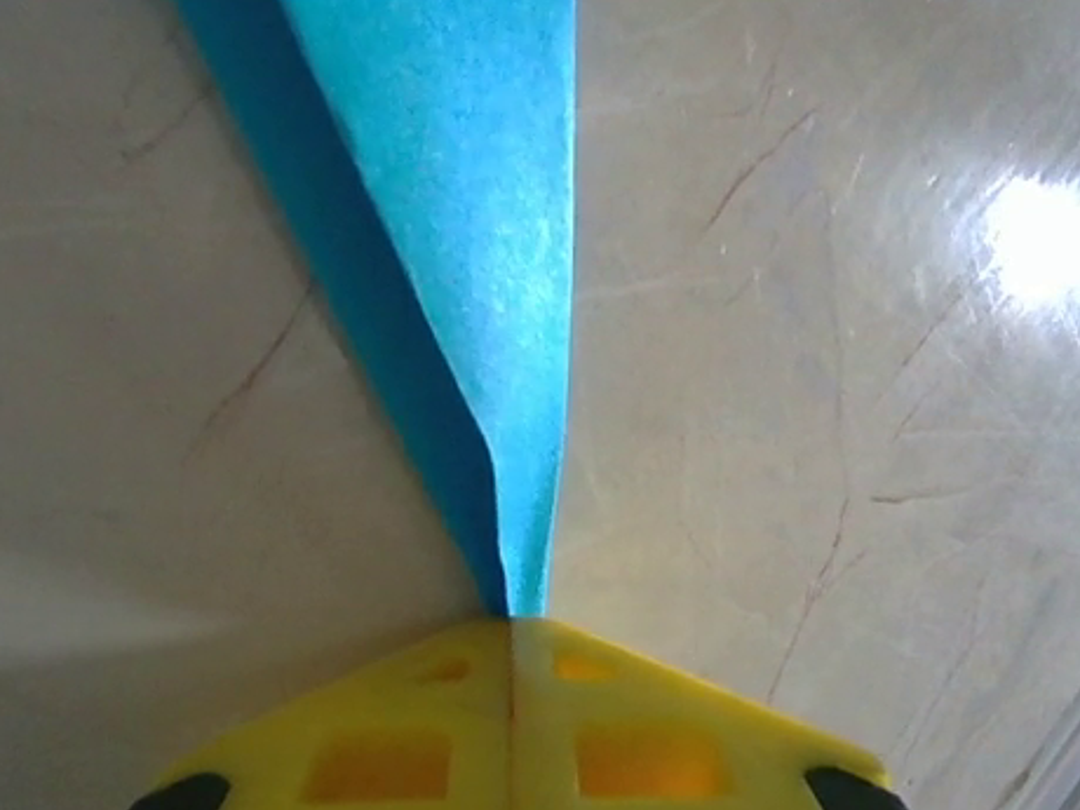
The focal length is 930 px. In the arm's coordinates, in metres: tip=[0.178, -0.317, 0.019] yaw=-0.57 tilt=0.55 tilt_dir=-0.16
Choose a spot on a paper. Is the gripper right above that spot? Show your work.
Paper: at (435, 64)
Going straight down, the gripper lands at: (493, 655)
Error right in the picture ≈ -0.007 m
Error up in the picture ≈ 0.059 m
Picture right, in the arm's axes = (cos(yaw), sin(yaw)) = (cos(-0.57), sin(-0.57)) = (0.842, -0.540)
Picture up, in the arm's axes = (-sin(yaw), cos(yaw)) = (0.540, 0.842)
Move = error right × picture right + error up × picture up = -0.007 × (0.842, -0.540) + 0.059 × (0.540, 0.842) = (0.026, 0.053) m
New position = tip + move = (0.178, -0.317) + (0.026, 0.053) = (0.204, -0.264) m
Distance to move = √(0.026² + 0.053²) = 0.059 m
Lined up (within 0.02 m)? 0.059 ≥ 0.02, so no
